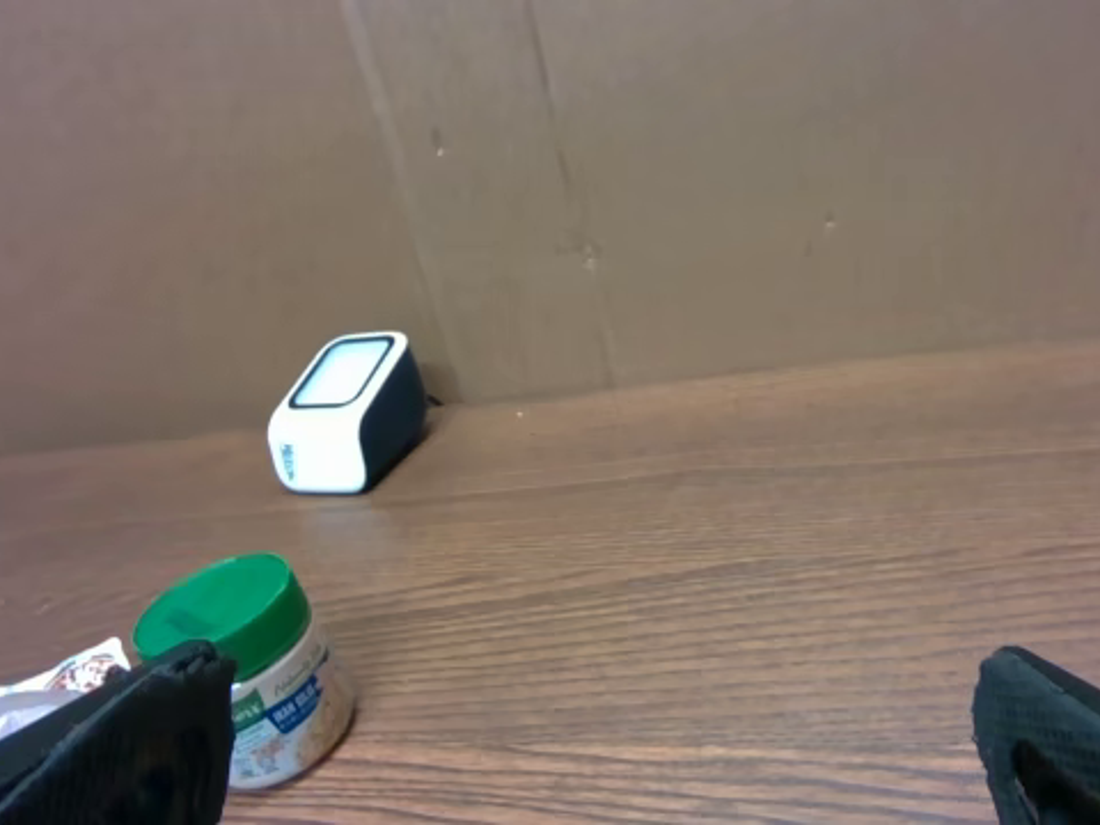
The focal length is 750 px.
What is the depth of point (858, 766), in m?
0.282
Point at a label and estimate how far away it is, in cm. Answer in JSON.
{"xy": [289, 702], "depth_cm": 31.8}
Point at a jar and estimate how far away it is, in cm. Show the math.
Location: (239, 606)
Endpoints: (195, 576), (305, 769)
Size in pixels = sqrt((305 - 195)**2 + (769 - 576)**2) = 222 px
Actual size ~ 10.0 cm
Distance from the camera = focal length * actual size / size in pixels = 750 * 10.0 / 222 = 33.8 cm
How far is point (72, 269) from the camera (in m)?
0.731
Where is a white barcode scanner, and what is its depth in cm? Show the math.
Location: (344, 427)
Endpoints: (273, 413), (425, 413)
Size in pixels = 425 - 273 = 152 px
Actual size ~ 11.6 cm
Distance from the camera = focal length * actual size / size in pixels = 750 * 11.6 / 152 = 57.2 cm
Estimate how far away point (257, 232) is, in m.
0.669
